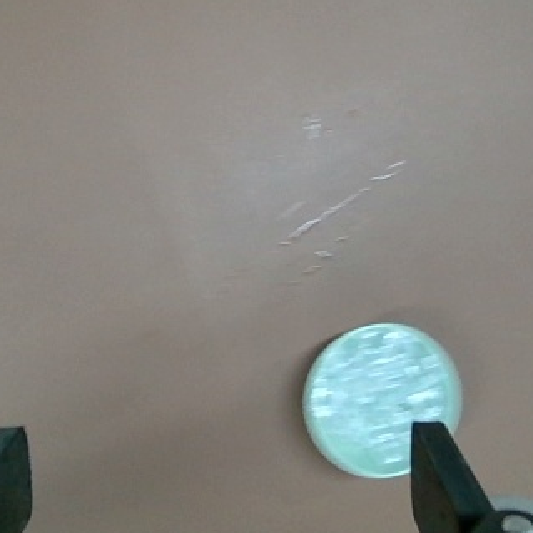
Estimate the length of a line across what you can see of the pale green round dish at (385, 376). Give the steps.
True size ≈ 14.1 cm
Edge pixels: (320, 451), (438, 346)
Size in the image = sqrt((438 - 320)^2 + (451 - 346)^2) = 158 px
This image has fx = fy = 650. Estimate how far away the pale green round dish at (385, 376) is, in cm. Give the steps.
Depth = focal length * true size / size in the image = 650 * 14.1 / 158 = 58.0 cm
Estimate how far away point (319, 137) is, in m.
0.643
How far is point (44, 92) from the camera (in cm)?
62.6
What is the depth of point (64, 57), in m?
0.630
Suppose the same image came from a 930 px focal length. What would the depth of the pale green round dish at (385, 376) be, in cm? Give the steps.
Depth = focal length * true size / size in the image = 930 * 14.1 / 158 = 83.0 cm
